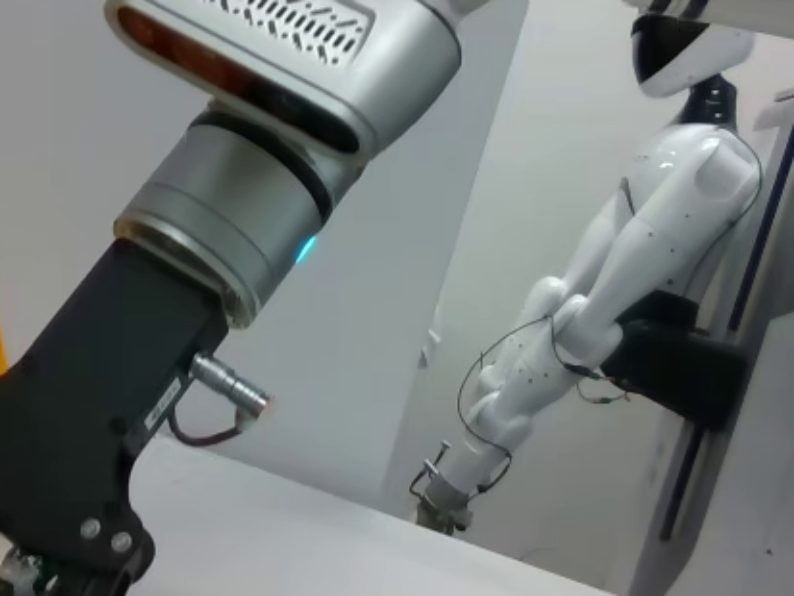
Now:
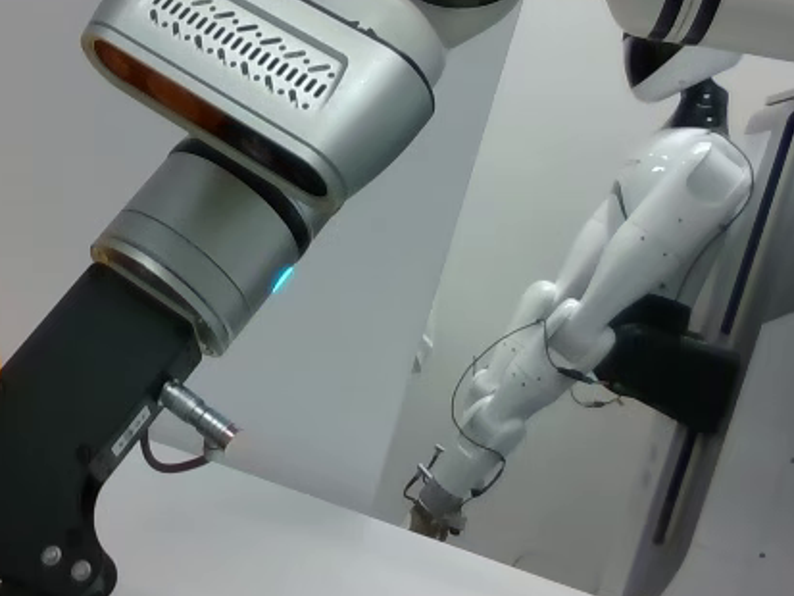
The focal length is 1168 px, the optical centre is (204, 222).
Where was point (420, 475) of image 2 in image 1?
[426, 471]
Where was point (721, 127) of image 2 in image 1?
[730, 123]
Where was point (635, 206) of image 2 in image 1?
[643, 202]
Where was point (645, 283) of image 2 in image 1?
[652, 279]
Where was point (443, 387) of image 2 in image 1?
[449, 384]
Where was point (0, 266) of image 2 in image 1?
[7, 259]
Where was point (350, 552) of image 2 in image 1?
[357, 546]
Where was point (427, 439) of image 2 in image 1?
[434, 435]
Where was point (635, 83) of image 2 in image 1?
[643, 79]
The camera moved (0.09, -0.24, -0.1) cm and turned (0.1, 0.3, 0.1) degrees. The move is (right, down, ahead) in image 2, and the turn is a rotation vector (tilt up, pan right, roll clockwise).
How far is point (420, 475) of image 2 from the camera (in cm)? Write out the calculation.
Same point in image 1: (426, 471)
Lens distortion: small
Without the rotation = (426, 471) rotated by (-0.1, -0.3, -0.1) degrees = (420, 473)
Parallax in y = 473 - 475 = -2 px, too small to triangulate
Depth ≈ 197.4 cm
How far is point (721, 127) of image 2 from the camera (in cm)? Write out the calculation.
Same point in image 1: (730, 123)
Lens distortion: small
Without the rotation = (730, 123) rotated by (-0.1, -0.3, -0.1) degrees = (722, 124)
Parallax in y = 124 - 127 = -3 px, too small to triangulate
Depth ≈ 189.8 cm
